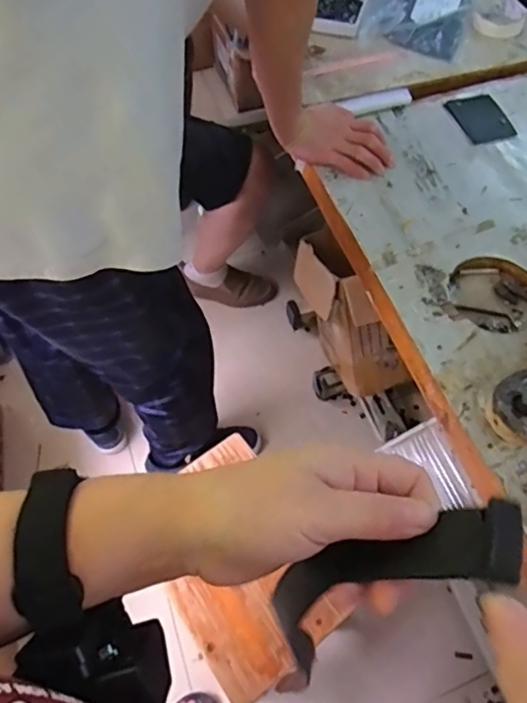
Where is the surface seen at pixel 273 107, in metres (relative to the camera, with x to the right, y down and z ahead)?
(0.014, -0.321, 0.723)

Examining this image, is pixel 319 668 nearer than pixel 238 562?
No

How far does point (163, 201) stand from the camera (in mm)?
604

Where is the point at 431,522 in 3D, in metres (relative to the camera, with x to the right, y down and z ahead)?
(0.071, 0.072, 0.236)

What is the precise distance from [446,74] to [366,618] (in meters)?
1.045

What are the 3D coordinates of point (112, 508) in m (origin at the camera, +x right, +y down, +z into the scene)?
(-0.064, 0.066, 0.246)

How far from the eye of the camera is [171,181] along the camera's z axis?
623 millimetres

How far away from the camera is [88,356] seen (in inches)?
32.00

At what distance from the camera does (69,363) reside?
1.076 m

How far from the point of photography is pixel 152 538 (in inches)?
9.54

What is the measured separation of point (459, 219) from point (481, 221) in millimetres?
31

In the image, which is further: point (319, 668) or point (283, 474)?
point (319, 668)

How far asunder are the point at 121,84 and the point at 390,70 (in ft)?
1.826

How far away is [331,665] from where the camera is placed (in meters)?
1.142

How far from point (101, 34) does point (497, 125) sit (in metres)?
0.641

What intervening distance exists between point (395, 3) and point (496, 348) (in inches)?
26.35

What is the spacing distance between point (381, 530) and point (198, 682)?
1.070 meters

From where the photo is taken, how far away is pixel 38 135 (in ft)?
1.584

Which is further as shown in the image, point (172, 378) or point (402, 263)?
point (172, 378)

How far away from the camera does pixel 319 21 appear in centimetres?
94.7

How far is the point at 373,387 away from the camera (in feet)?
4.182

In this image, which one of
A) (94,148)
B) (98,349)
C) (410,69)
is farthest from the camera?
(410,69)

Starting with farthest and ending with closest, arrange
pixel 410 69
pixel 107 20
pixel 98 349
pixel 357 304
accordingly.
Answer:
pixel 357 304 → pixel 410 69 → pixel 98 349 → pixel 107 20
